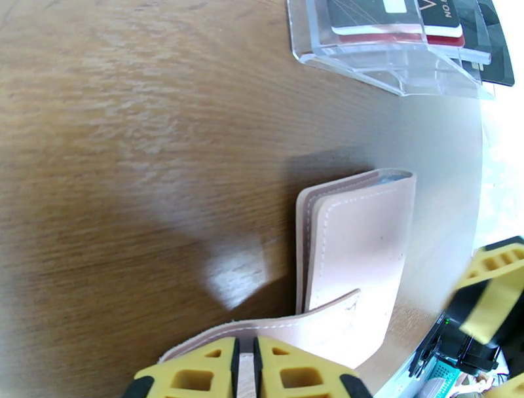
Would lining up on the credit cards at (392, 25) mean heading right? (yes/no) Yes.
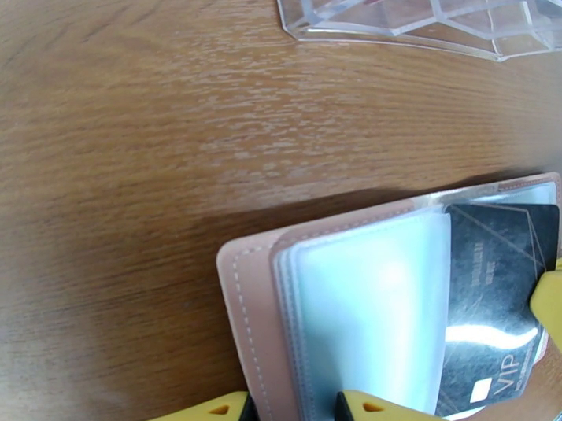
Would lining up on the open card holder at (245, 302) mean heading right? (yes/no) No.
